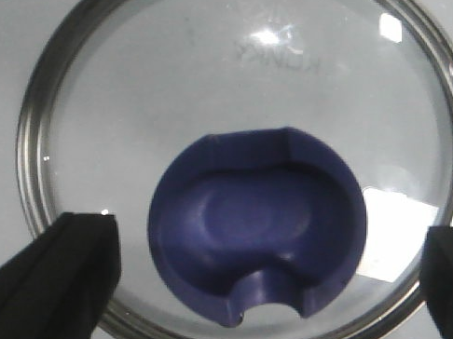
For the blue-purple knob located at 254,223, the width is 6 cm.
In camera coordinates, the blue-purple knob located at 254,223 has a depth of 13 cm.
